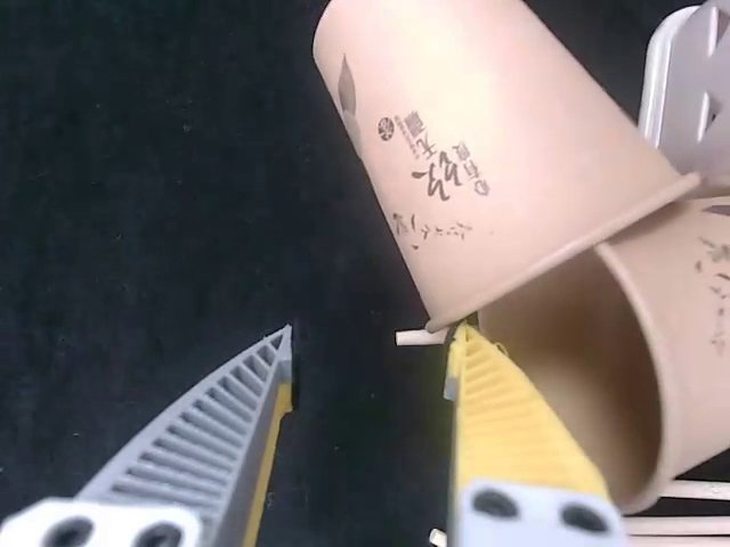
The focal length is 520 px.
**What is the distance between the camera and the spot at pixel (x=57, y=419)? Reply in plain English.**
17.0 centimetres from the camera.

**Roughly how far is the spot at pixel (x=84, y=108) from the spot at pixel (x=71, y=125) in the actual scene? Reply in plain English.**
Roughly 0.7 centimetres.

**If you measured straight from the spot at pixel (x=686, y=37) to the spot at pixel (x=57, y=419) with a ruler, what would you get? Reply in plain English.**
roughly 23.7 centimetres

